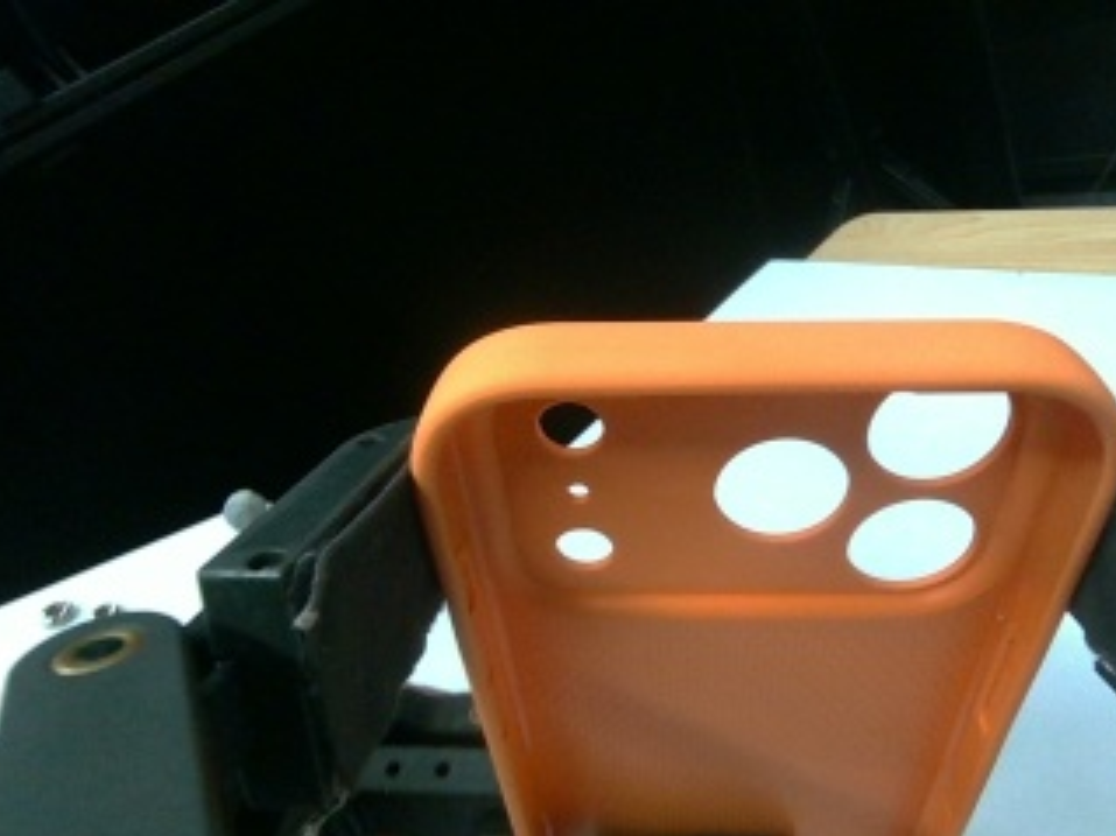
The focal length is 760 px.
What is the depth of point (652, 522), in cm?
9.3
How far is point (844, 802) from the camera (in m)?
0.13
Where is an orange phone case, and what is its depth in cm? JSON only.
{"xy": [739, 687], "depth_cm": 10.9}
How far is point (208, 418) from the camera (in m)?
0.89
